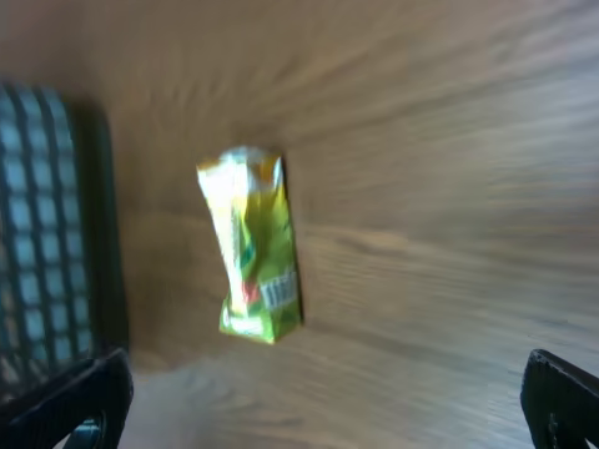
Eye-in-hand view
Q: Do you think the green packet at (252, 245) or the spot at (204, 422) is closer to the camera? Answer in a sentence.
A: Of the green packet at (252, 245) and the spot at (204, 422), nearest the camera position is the green packet at (252, 245).
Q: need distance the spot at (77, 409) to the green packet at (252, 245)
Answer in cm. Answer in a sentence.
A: From the spot at (77, 409) to the green packet at (252, 245) it is 20.8 centimeters.
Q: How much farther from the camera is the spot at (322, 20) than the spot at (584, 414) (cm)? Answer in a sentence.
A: The range offset of the spot at (322, 20) beyond the spot at (584, 414) is 20.0 centimeters.
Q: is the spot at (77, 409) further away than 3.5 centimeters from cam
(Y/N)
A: Y
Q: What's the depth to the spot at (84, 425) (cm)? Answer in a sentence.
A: The distance from the camera to the spot at (84, 425) is 8.2 centimeters.
